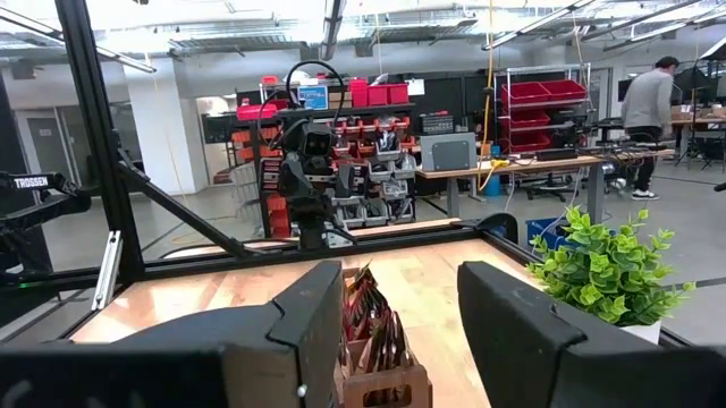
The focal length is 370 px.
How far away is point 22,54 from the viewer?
12.430ft

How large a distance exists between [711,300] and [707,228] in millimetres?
1437

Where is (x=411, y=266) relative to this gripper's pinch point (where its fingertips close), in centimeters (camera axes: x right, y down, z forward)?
(7.4, 9.5, 56.6)

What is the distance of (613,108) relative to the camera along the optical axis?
484.2 cm

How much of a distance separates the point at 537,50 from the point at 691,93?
1871 millimetres

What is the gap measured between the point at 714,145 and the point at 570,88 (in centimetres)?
194.1

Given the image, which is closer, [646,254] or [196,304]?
[646,254]

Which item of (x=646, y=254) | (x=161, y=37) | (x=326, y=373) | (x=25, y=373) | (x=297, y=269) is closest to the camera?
(x=25, y=373)

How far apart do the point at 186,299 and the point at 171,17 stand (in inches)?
177.53

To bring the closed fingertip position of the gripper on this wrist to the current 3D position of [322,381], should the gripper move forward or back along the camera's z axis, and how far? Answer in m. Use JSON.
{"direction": "back", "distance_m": 0.032}

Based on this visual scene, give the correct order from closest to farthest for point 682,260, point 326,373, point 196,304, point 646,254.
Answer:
point 326,373
point 646,254
point 196,304
point 682,260

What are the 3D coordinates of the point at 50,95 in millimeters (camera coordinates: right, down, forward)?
(-3425, -1195, 3910)

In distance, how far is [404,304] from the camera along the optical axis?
1.766ft

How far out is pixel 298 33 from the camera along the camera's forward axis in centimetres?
451.9

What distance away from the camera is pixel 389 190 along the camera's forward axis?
2.34 m

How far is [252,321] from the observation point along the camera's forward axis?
0.216 ft

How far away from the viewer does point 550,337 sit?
2.41 inches

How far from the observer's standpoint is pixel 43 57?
3851 mm

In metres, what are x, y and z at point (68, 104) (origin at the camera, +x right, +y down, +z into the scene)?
(-3.267, -1.109, 3.958)

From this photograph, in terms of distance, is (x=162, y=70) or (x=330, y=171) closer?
(x=330, y=171)

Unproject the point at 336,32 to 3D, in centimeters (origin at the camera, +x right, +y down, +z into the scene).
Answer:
(-36.6, -216.9, 453.7)

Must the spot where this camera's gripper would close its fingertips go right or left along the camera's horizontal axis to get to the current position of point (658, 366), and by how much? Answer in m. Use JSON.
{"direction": "right", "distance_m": 0.023}

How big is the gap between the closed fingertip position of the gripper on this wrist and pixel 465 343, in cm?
36.9

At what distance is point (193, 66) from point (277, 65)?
1.01 meters

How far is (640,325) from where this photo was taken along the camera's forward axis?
31.3 centimetres

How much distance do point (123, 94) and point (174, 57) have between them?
2.424 feet

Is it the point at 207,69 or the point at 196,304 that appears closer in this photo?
the point at 196,304
